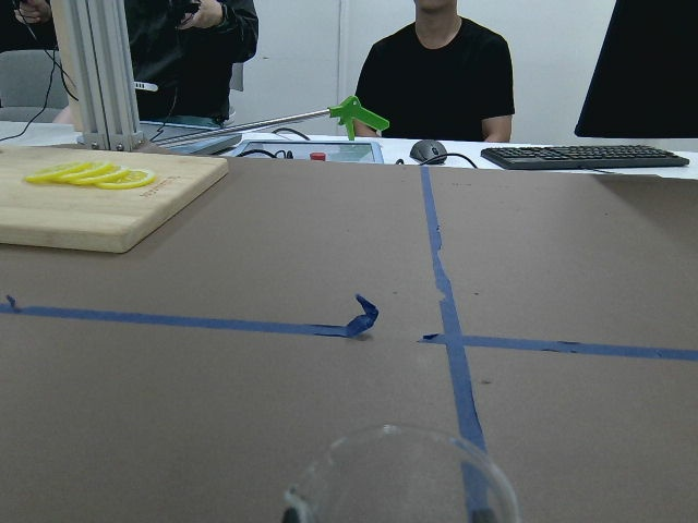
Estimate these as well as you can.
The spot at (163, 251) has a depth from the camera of 38.8 centimeters.
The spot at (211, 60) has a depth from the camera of 158.5 centimeters.
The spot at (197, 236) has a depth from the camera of 41.7 centimeters.
